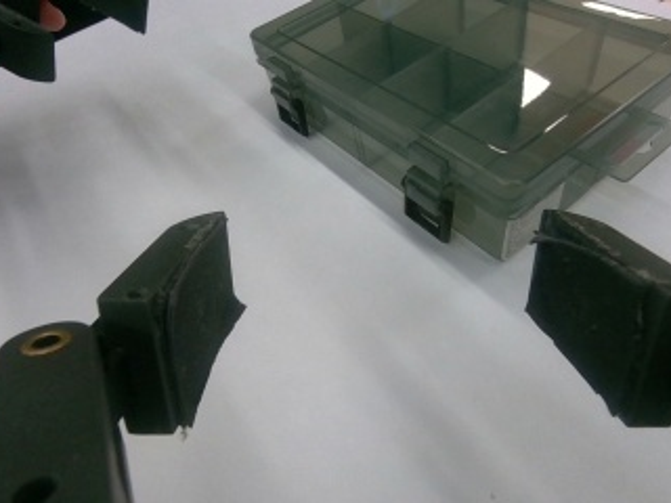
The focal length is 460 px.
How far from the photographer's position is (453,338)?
0.594 ft

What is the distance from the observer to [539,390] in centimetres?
16.2

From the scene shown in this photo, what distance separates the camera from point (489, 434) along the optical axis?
0.157 m

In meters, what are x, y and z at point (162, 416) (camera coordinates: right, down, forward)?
(-0.028, 0.027, 0.075)

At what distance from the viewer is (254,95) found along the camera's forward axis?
322 mm

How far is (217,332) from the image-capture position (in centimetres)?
9.4

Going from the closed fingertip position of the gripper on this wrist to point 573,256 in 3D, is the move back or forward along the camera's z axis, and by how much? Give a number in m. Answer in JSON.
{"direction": "back", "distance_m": 0.025}

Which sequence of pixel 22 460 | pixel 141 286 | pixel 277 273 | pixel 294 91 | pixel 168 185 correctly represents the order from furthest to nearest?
pixel 168 185 > pixel 294 91 > pixel 277 273 > pixel 141 286 > pixel 22 460

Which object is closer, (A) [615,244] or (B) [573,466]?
(A) [615,244]

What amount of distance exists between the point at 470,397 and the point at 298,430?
0.065m

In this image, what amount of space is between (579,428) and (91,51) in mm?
476

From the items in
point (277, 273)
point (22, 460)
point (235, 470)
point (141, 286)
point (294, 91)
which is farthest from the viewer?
point (294, 91)

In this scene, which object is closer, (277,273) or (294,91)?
(277,273)

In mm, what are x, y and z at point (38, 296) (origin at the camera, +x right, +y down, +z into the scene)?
(-156, 24, 243)

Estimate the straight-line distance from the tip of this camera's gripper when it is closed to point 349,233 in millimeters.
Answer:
115

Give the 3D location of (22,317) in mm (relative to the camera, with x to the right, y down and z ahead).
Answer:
(-160, 34, 237)

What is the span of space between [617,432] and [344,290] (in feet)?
0.378

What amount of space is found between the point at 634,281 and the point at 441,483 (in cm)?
10.7

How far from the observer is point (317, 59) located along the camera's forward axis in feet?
0.783

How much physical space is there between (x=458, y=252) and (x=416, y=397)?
0.070 m

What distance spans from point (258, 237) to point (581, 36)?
191 mm

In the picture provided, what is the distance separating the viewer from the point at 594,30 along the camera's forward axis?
225 millimetres

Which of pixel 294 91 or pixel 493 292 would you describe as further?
pixel 294 91

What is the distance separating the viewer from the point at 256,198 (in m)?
0.256

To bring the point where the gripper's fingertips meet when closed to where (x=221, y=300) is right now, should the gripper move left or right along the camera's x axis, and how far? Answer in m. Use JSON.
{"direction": "left", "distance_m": 0.036}

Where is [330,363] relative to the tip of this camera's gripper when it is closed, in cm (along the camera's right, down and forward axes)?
(-1.4, 3.9, 7.4)

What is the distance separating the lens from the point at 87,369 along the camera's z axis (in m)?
0.063
